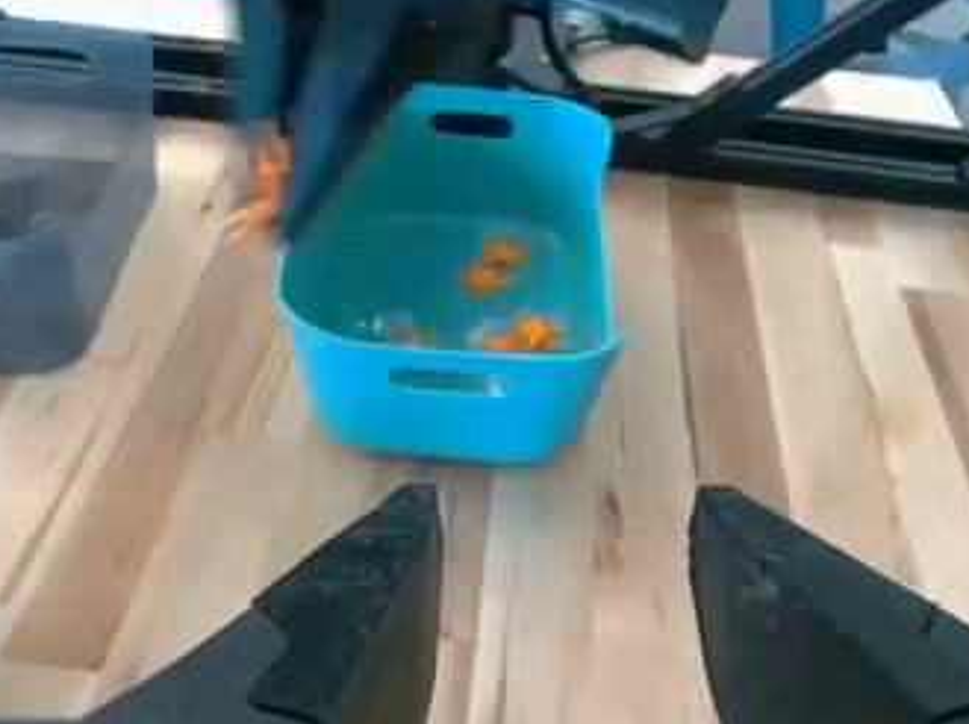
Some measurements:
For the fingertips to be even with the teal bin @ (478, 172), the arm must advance 0.446 m.
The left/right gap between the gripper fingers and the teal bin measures 0.018 m left.
